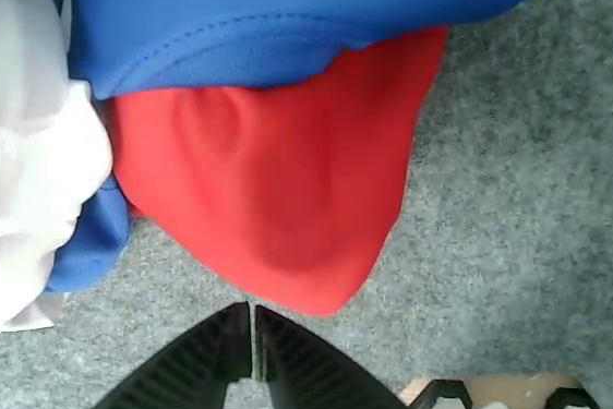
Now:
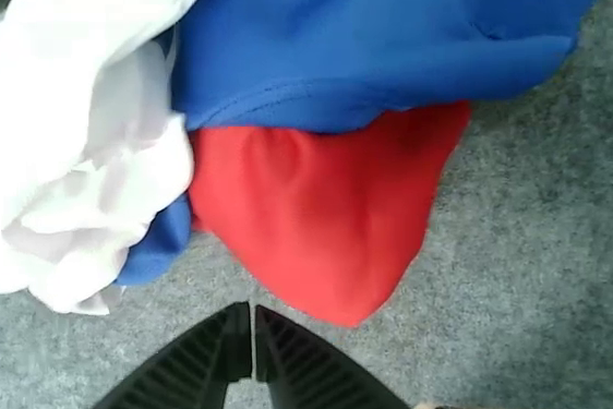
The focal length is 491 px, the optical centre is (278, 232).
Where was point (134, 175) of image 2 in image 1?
[35, 166]
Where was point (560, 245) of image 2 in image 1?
[556, 190]
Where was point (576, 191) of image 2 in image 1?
[572, 125]
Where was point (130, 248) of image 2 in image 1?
[56, 250]
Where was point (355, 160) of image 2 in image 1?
[309, 119]
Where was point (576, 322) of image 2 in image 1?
[578, 272]
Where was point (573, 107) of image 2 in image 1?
[564, 25]
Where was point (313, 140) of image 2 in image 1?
[255, 97]
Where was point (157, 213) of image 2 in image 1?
[83, 205]
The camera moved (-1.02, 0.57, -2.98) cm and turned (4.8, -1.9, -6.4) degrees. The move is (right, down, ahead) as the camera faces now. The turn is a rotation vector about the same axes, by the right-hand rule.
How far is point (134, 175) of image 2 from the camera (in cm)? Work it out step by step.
Match in image 1: (35, 166)
Lens distortion: small
Without the rotation = (35, 166) rotated by (-4.8, 1.9, 6.4) degrees = (64, 183)
Shift in x = 64 - 134 = -70 px
Pixels from centre = 64 - 278 = -214 px
Depth = (focal length · move right - pixels from centre · move ahead) / shift = (491 · (-1.02) - (-214) · (-2.98)) / (-70) = (-500.82 - 637.72) / (-70) = -1138.54 / (-70) = 16.3 cm
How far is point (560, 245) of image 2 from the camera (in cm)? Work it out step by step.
Match in image 1: (556, 190)
Lens distortion: small
Without the rotation = (556, 190) rotated by (-4.8, 1.9, 6.4) degrees = (578, 263)
Shift in x = 578 - 560 = 18 px
Pixels from centre = 578 - 278 = 300 px
Depth = (focal length · move right - pixels from centre · move ahead) / shift = (491 · (-1.02) - 300 · (-2.98)) / 18 = (-500.82 - (-894)) / 18 = 393.18 / 18 = 21.8 cm
